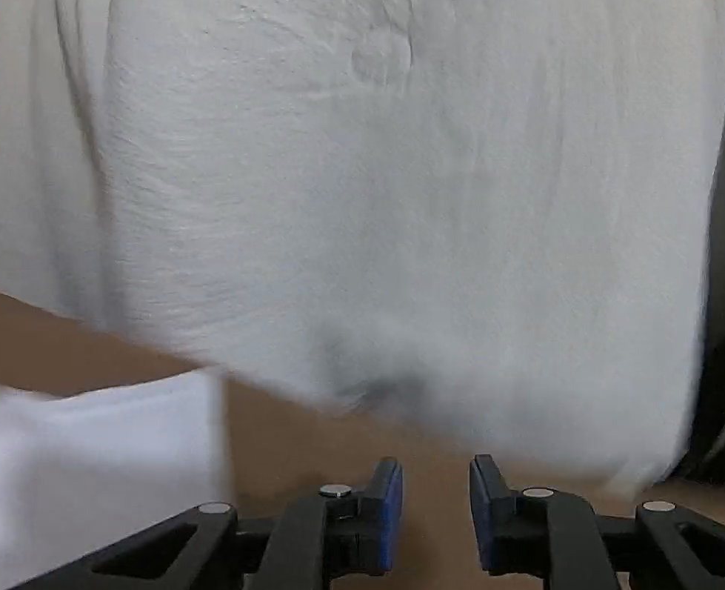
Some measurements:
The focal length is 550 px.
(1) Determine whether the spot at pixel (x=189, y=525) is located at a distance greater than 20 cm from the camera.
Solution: No
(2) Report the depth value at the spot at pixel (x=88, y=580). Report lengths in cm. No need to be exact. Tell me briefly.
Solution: Somewhere near 6 cm.
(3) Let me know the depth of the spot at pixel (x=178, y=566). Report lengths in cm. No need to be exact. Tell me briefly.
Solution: Close to 7 cm.
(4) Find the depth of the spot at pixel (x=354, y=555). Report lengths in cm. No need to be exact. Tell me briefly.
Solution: The spot at pixel (x=354, y=555) sits about 9 cm away.
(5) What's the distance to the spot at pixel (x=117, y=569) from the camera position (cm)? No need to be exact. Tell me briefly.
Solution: Maybe 7 cm.
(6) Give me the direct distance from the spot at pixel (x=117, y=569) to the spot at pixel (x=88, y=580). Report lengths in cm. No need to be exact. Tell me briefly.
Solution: My estimate is 1 cm.
